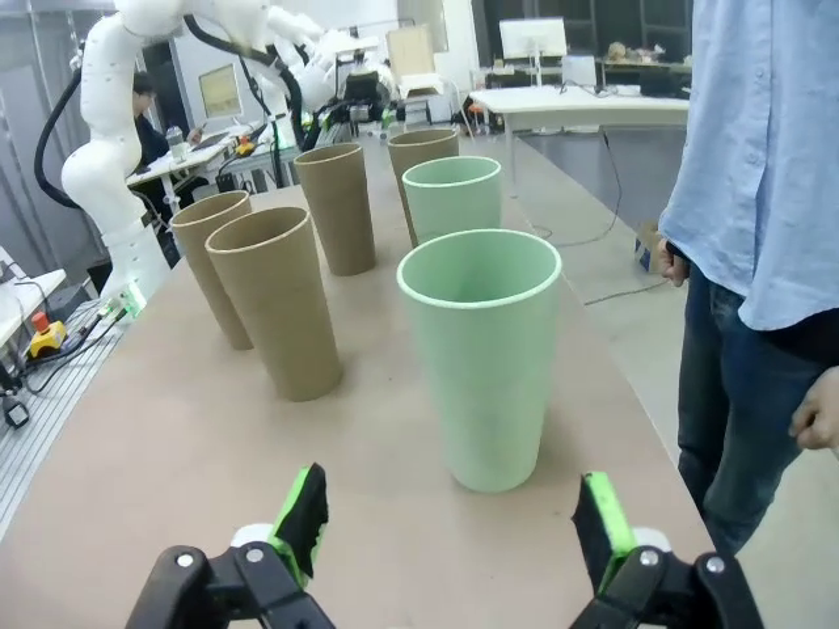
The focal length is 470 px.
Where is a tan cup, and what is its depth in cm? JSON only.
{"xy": [264, 254], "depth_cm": 32.5}
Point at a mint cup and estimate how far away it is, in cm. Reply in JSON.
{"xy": [481, 288], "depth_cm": 29.4}
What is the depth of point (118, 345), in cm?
56.4
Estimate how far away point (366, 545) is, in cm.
28.8
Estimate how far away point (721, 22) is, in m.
0.35
